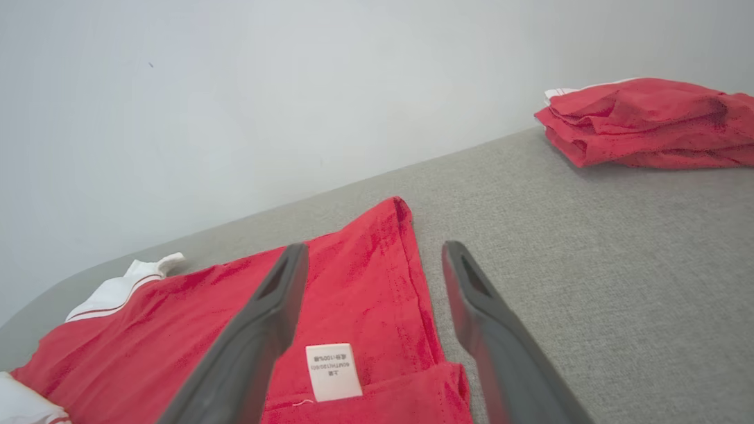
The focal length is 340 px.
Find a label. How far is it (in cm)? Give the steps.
Position in the image: (334, 372)
Endpoints: (309, 375), (356, 367)
Apparent size = √((356 − 309)² + (375 − 367)²) = 48 px
Physical size ≈ 2.5 cm
Distance from the camera = focal length × physical size / apparent size = 340 × 2.5 / 48 = 17.7 cm
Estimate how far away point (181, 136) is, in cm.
59.6
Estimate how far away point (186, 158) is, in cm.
61.7
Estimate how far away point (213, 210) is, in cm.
66.8
